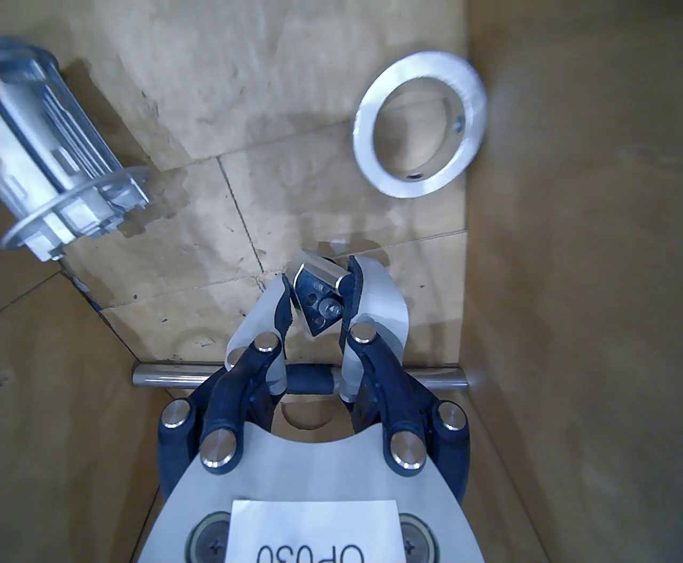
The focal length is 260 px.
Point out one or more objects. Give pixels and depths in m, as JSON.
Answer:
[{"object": "steel rod", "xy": [176, 374], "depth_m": 0.726}]

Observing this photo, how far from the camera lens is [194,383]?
0.715 m

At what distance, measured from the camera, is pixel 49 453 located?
1.536ft
